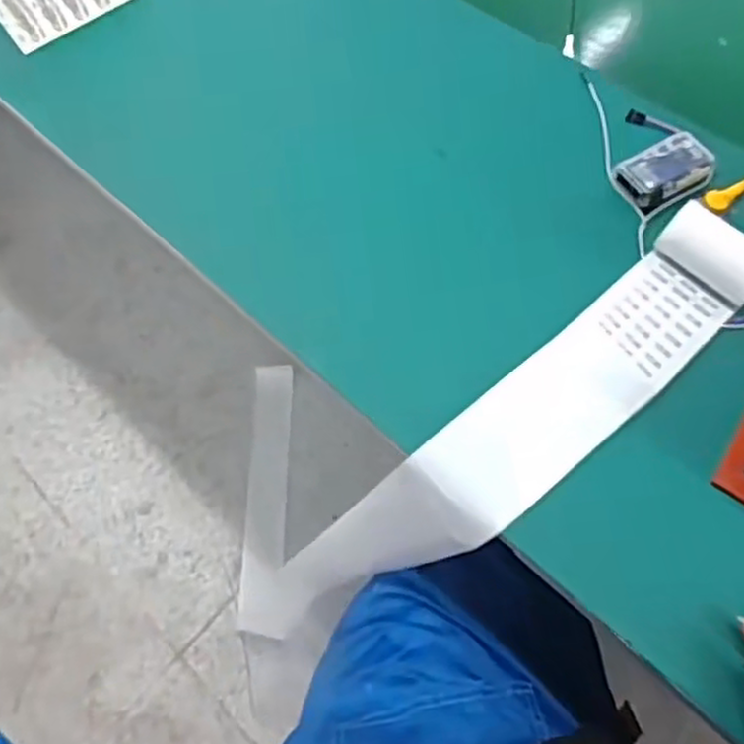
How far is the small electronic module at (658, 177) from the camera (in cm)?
50.2
